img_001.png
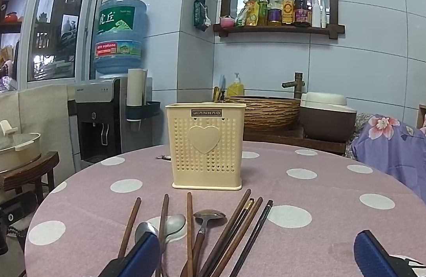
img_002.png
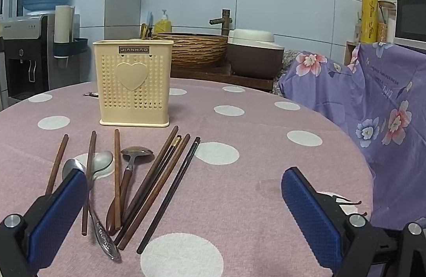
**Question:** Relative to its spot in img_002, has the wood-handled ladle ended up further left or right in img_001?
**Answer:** Right.

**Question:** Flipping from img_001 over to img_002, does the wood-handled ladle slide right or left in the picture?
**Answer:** Left.

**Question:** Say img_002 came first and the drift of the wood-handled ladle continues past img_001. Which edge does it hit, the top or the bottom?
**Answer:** The bottom.

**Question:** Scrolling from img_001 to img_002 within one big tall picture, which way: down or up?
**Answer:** Down.

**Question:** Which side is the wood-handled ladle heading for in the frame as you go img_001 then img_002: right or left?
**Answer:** Left.

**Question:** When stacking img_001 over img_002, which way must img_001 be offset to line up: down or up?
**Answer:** Up.

